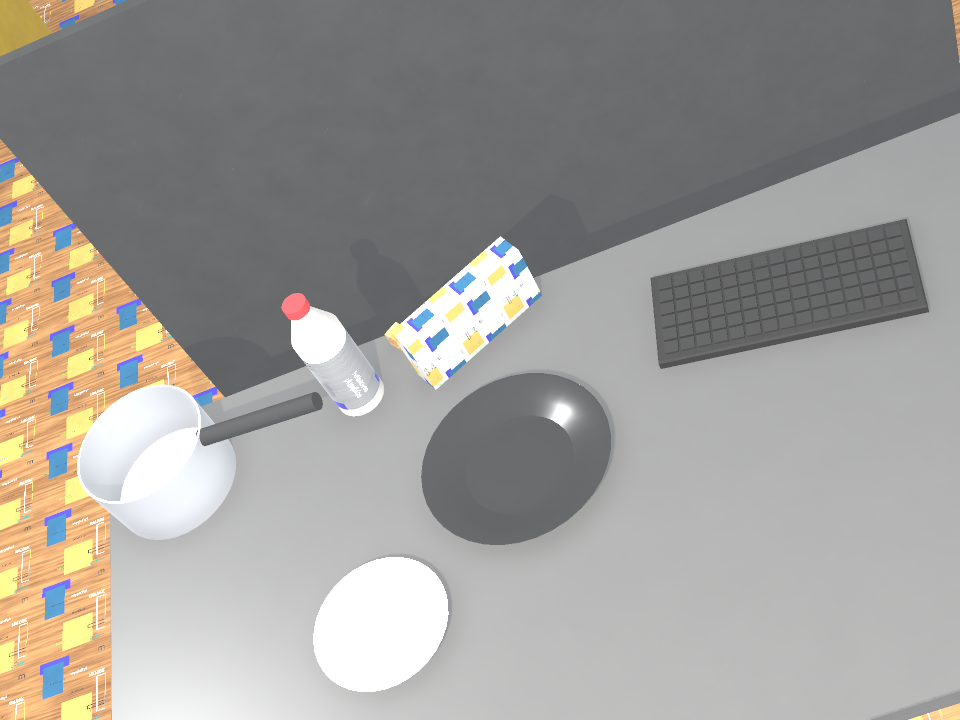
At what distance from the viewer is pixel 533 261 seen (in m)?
2.301

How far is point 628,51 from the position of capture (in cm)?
201.6

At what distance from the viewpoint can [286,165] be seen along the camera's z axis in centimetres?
206.3

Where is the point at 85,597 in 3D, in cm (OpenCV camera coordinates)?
(-76.5, 46.0, 277.8)

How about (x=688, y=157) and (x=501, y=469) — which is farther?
(x=688, y=157)

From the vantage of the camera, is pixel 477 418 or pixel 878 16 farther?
pixel 878 16

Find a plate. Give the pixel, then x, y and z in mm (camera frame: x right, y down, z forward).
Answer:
[380, 624], at (-109, 291, 1577)

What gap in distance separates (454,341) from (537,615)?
14.56 inches

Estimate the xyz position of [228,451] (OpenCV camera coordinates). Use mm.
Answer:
(-313, 114, 1784)

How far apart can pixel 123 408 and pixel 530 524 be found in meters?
0.568

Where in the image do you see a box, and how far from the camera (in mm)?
(467, 313), 1714 mm

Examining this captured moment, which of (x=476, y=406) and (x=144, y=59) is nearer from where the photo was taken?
(x=476, y=406)

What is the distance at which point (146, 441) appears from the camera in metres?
1.854

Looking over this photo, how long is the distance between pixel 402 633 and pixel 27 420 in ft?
5.973

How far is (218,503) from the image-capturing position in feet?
5.778

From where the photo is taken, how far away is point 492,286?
5.630ft

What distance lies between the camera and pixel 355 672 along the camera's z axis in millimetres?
1545

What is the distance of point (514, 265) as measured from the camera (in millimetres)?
1720

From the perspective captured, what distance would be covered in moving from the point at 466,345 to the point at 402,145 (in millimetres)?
452
